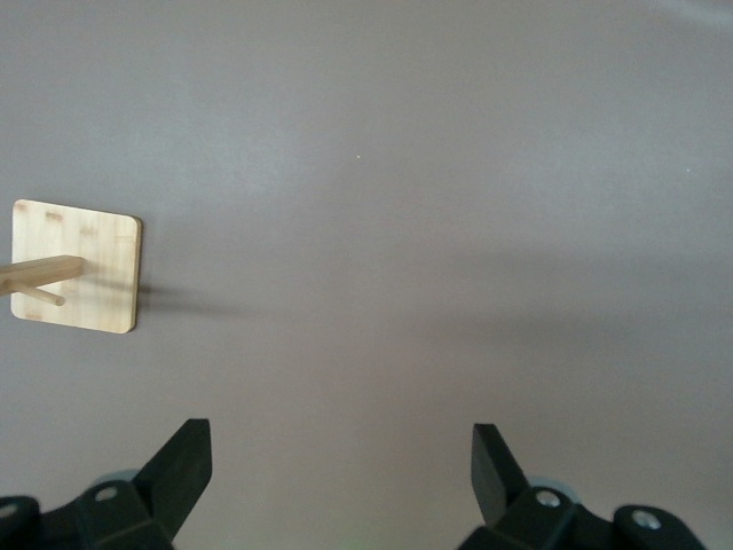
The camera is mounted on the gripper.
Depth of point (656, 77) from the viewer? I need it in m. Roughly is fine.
About 0.56 m
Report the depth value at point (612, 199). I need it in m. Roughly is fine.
About 0.59 m
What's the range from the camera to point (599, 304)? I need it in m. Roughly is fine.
About 0.61 m
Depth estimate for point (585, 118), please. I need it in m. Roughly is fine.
About 0.57 m
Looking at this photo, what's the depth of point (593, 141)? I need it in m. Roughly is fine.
About 0.57 m
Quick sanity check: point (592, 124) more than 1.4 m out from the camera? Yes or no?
No
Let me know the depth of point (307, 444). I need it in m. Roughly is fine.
About 0.64 m
